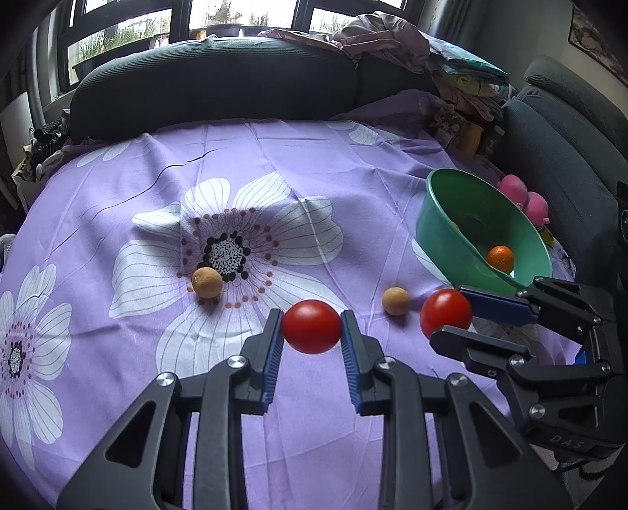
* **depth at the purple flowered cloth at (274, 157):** 35.1cm
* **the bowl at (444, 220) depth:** 20.1cm
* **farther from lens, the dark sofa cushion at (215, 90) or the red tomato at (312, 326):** The dark sofa cushion
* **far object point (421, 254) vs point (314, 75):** Point (314, 75)
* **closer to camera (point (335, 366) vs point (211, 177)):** Point (335, 366)
